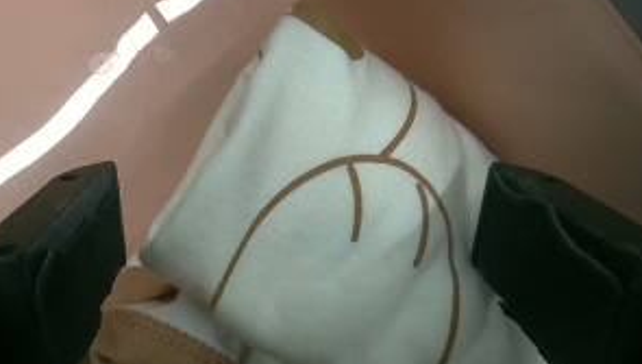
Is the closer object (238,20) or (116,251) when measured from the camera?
(116,251)

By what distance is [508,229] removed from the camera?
94 mm

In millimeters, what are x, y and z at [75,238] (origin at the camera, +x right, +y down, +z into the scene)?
(-43, 10, 78)

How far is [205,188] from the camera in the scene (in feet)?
0.290

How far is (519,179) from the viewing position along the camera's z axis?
0.094m

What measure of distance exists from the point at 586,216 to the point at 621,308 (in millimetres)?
16

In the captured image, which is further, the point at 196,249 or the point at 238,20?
the point at 238,20

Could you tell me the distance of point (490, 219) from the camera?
0.098 m

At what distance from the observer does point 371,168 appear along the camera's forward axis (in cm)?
10.1

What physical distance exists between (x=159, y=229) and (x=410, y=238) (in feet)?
0.171

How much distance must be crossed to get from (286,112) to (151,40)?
0.082m

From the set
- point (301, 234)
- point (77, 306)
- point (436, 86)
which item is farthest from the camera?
point (436, 86)

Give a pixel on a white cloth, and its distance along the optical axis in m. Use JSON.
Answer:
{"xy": [349, 273], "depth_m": 0.100}

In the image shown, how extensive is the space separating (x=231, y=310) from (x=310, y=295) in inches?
0.67

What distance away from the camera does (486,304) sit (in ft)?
0.326

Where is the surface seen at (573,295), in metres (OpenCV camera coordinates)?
(0.040, 0.018, 0.080)

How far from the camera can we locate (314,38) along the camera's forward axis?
0.313ft

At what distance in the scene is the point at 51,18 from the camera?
150 mm
